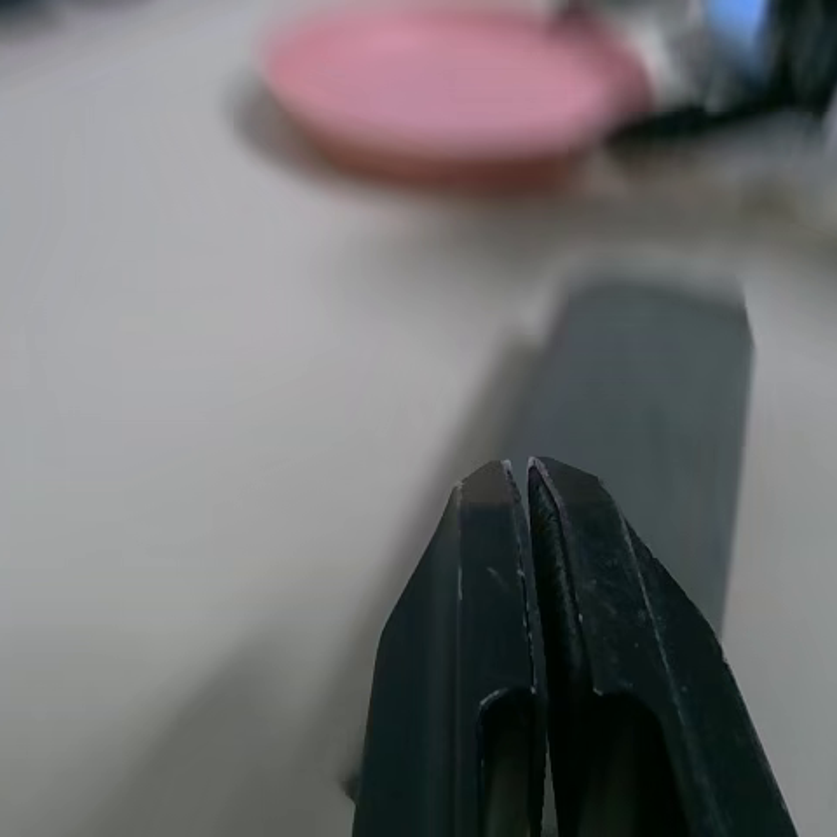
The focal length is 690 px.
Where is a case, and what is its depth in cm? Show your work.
Pixel: (649, 421)
Edges: (509, 432), (742, 461)
Apparent size = sqrt((742 - 509)**2 + (461 - 432)**2) = 235 px
Physical size ~ 6.3 cm
Depth = focal length * physical size / apparent size = 690 * 6.3 / 235 = 18.5 cm
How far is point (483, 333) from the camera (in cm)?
22.7
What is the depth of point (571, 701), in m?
0.06
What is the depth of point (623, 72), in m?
0.35
